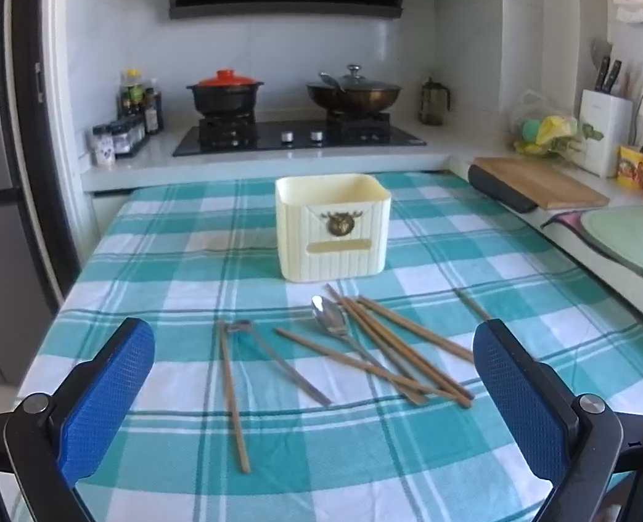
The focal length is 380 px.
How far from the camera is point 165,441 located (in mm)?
320

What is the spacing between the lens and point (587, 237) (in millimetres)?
552

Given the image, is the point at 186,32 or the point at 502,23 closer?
the point at 502,23

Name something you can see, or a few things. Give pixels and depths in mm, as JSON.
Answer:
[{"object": "steel spoon", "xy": [328, 315], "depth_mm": 478}, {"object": "slim metal utensil", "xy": [281, 363], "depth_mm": 424}, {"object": "wooden chopsticks", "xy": [396, 345], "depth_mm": 450}, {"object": "cream utensil holder", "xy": [333, 228], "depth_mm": 531}]

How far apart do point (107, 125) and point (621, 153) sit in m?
1.48

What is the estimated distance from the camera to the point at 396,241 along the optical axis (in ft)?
2.26

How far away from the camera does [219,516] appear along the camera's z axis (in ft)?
0.84

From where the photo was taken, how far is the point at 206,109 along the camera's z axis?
3.524 ft

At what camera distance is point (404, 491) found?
0.28 metres

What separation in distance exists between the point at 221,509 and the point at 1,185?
0.99 m

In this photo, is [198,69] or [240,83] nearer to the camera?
[240,83]

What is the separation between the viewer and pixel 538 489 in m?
0.26

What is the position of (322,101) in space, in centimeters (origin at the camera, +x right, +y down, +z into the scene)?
(0.6, -50.3, 113.1)

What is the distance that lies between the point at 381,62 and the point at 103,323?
4.607 feet

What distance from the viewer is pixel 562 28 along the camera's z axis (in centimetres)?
86.7

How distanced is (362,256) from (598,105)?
91.0 cm

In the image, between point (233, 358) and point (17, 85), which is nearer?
point (233, 358)

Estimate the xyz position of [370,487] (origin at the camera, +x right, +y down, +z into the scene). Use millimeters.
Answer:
(43, 199, 288)
